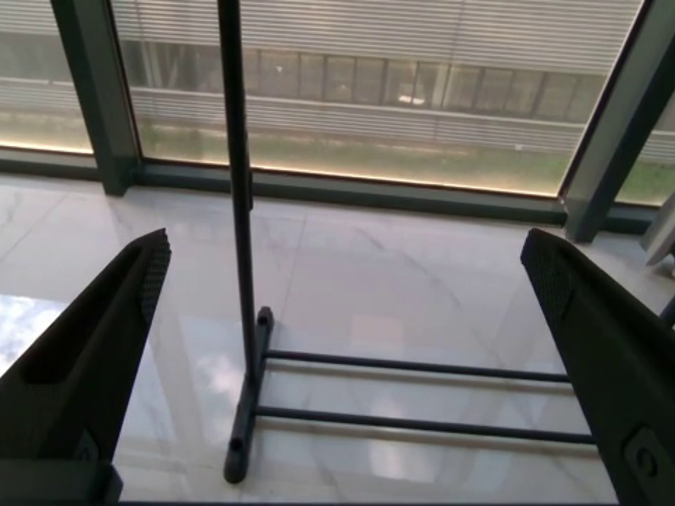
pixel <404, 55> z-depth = 1310 millimeters.
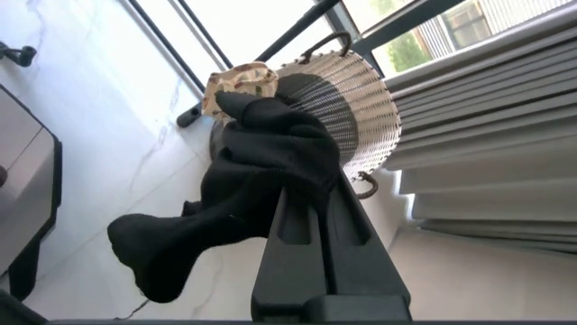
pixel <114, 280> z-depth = 783 millimeters.
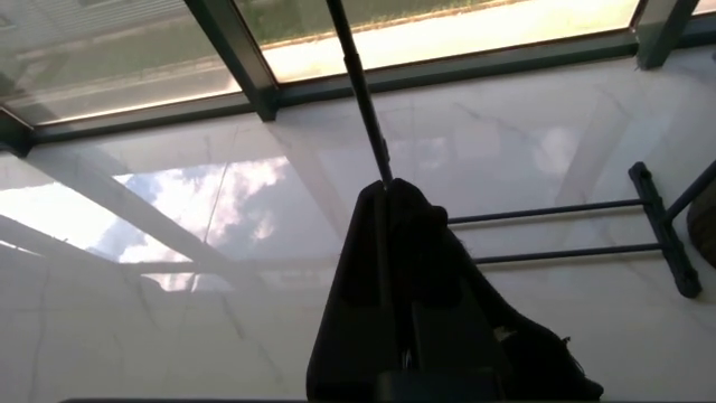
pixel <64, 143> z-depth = 1911 millimeters.
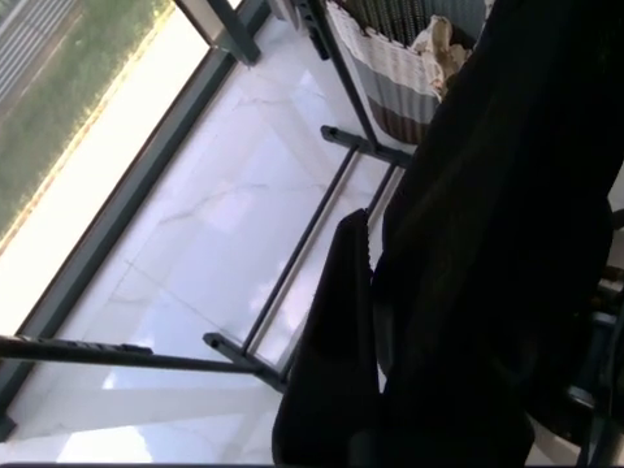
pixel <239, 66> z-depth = 1615 millimeters.
